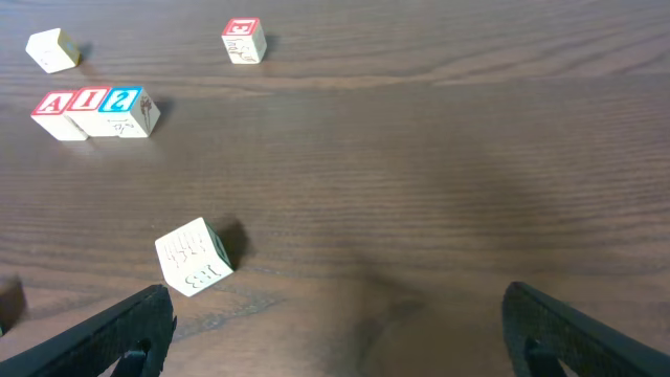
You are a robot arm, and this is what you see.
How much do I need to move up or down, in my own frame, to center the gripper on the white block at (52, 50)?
Up: 5.5 centimeters
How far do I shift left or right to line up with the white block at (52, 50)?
Left: 28.8 centimeters
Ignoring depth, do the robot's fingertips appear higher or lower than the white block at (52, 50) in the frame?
Lower
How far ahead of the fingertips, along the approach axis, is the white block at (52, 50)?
Approximately 29.7 centimeters
